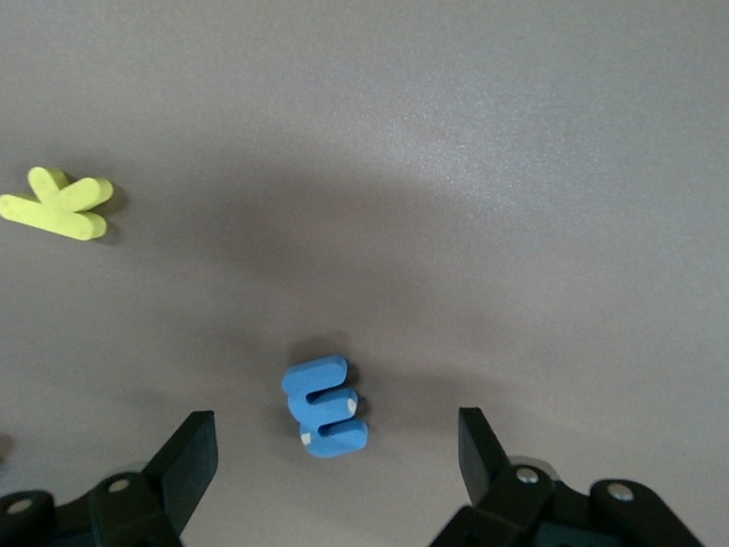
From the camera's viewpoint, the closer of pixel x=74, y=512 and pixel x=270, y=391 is pixel x=74, y=512.
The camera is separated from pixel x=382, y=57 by 14 centimeters.
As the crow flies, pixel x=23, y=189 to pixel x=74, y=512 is 11 centimeters.
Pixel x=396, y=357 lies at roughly 16 centimeters from the camera.
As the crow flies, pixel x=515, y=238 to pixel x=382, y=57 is 7 centimeters.
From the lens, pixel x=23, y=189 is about 15 centimeters away.
